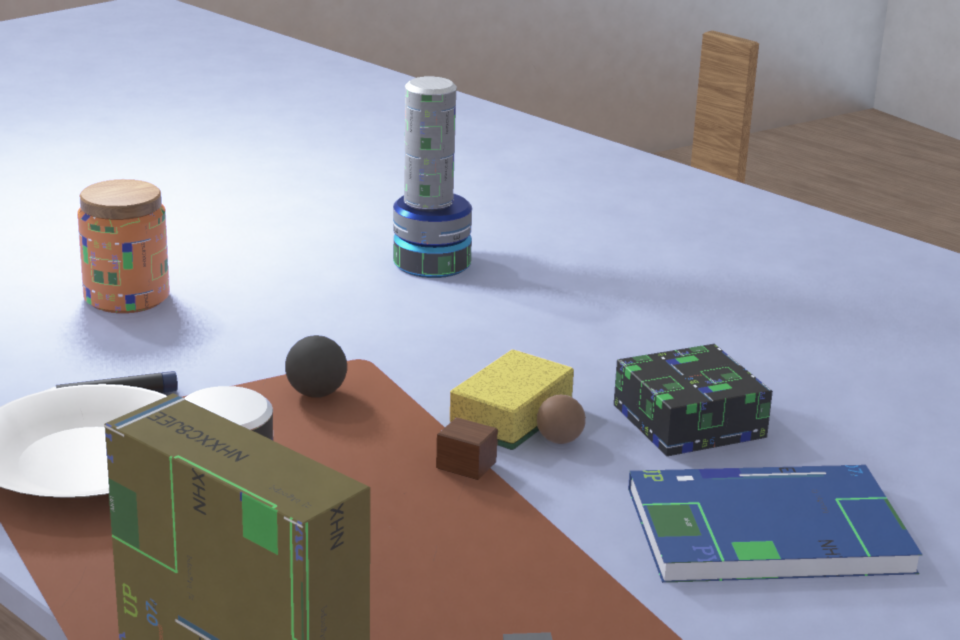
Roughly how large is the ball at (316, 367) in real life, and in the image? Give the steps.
Real span ≈ 5.6 cm
Endpoints: (316, 335), (316, 397)
Span in the image = 397 - 335 = 62 px
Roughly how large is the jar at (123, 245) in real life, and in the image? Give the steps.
Real span ≈ 13.4 cm
Endpoints: (119, 179), (128, 312)
Span in the image = √((128 - 119)² + (312 - 179)²) = 133 px
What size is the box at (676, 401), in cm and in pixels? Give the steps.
Real span ≈ 13.4 cm
Endpoints: (620, 411), (767, 387)
Span in the image = √((767 - 620)² + (411 - 387)²) = 149 px
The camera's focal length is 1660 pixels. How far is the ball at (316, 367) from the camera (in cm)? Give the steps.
Depth = focal length × real span / span in the image = 1660 × 5.6 / 62 = 149.9 cm
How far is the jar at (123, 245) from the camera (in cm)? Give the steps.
Depth = focal length × real span / span in the image = 1660 × 13.4 / 133 = 167.2 cm
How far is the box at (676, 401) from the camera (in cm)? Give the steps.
Depth = focal length × real span / span in the image = 1660 × 13.4 / 149 = 149.3 cm
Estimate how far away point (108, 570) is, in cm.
125.3
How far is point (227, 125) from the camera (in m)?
2.215
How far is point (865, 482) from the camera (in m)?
1.375
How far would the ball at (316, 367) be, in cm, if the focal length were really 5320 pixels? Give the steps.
Depth = focal length × real span / span in the image = 5320 × 5.6 / 62 = 480.5 cm
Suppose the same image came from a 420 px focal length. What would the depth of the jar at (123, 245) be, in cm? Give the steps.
Depth = focal length × real span / span in the image = 420 × 13.4 / 133 = 42.3 cm
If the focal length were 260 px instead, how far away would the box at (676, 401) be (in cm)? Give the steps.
Depth = focal length × real span / span in the image = 260 × 13.4 / 149 = 23.4 cm
